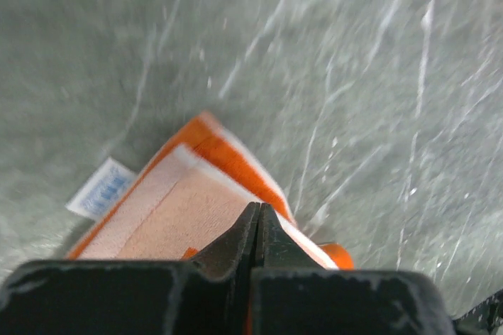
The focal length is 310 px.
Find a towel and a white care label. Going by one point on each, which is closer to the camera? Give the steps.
Towel: pixel (179, 213), depth ≈ 19.2 cm
White care label: pixel (101, 190), depth ≈ 16.8 cm
Compare the depths: 16.8 < 19.2
Closer: white care label
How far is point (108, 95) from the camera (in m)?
0.157
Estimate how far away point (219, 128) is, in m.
0.192
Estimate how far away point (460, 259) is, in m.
0.419
